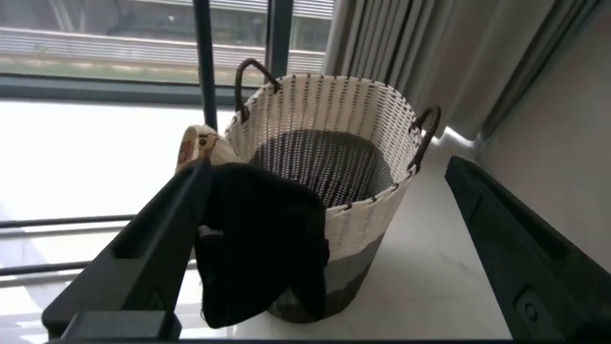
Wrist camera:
Can you tell how far the spot at [532, 180] is from the camera, in millimeters?
1086

What is the direct line distance between the spot at [446, 151] and the spot at [141, 194], in millimeters?
1176

Depth check: which is nearer the camera, the spot at [55, 129] or the spot at [314, 78]?
spot at [314, 78]

Can you measure the spot at [314, 78] to the spot at [86, 61], in millimeters?
1072

